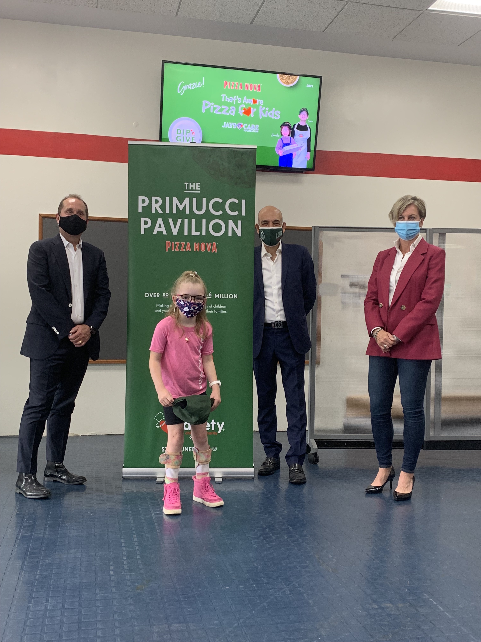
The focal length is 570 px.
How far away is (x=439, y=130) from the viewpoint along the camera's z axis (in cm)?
545

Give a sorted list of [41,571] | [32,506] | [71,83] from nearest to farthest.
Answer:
[41,571] → [32,506] → [71,83]

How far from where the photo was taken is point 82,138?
4.82m

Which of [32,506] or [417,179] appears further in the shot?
[417,179]

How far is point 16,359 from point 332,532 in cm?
318

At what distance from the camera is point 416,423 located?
3170 mm

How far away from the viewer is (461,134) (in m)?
5.49

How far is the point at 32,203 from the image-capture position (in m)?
4.74

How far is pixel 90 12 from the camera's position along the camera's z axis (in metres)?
4.54

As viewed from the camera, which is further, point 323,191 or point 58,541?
point 323,191

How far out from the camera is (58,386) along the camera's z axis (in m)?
3.36

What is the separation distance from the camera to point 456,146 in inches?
216

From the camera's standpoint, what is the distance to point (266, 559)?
2.36 m

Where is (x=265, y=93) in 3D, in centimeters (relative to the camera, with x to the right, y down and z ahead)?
(22, -200, 500)

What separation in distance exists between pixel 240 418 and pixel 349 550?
1169 millimetres

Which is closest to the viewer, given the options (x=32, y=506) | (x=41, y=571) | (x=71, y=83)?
(x=41, y=571)

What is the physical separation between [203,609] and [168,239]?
2.07 meters

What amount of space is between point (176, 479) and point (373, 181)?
3557mm

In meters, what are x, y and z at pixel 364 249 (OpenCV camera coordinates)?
(0.93, -0.54, 4.25)

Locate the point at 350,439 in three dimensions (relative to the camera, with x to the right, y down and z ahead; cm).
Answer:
(82, 88, 422)

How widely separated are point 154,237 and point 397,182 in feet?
9.67

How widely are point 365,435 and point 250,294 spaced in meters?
1.56

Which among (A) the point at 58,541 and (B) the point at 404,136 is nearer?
(A) the point at 58,541
